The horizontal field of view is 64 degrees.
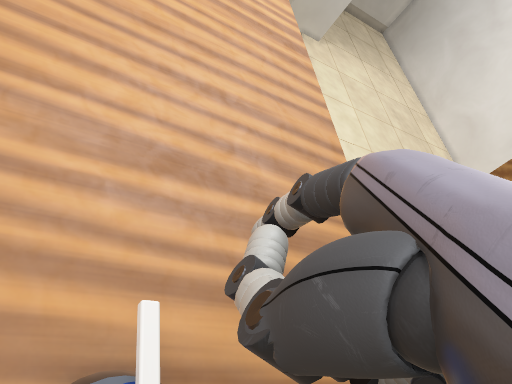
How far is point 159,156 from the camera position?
431 millimetres

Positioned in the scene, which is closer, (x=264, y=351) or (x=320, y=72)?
(x=264, y=351)

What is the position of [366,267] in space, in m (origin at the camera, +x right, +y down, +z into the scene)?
(0.021, 0.014, 0.078)

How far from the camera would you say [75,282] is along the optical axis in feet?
1.011

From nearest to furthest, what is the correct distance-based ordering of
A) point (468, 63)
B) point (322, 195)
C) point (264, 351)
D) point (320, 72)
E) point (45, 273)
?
1. point (264, 351)
2. point (322, 195)
3. point (45, 273)
4. point (320, 72)
5. point (468, 63)

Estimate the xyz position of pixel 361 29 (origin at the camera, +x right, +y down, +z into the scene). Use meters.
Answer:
(1.021, -1.573, 4.004)

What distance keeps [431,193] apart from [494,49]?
378.7cm

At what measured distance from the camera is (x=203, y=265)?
382 mm

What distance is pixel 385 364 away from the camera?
0.251ft

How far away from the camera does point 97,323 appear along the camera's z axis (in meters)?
0.300

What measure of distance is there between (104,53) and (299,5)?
2722 millimetres

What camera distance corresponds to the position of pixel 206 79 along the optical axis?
1.846 ft

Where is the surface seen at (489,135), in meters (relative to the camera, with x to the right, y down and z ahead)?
(1.742, -0.422, 3.086)

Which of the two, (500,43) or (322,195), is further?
(500,43)

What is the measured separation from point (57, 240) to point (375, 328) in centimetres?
30.1

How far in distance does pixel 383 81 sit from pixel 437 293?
144.96 inches

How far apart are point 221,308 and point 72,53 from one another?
1.031 ft

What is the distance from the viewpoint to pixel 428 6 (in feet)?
12.736

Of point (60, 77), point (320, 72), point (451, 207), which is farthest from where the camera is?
point (320, 72)

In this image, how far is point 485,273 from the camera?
5.8 centimetres

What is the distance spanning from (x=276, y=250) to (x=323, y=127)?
54.3cm

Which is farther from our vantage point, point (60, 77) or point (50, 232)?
point (60, 77)

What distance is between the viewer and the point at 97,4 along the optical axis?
1.717 feet
